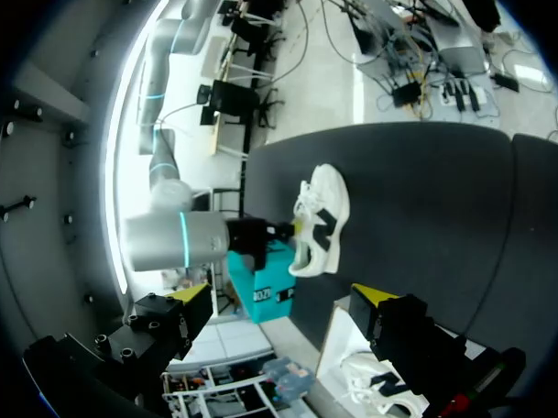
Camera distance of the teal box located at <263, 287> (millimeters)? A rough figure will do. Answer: 605
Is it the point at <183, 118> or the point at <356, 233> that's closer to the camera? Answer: point at <356, 233>
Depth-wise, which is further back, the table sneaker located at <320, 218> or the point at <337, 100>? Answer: point at <337, 100>
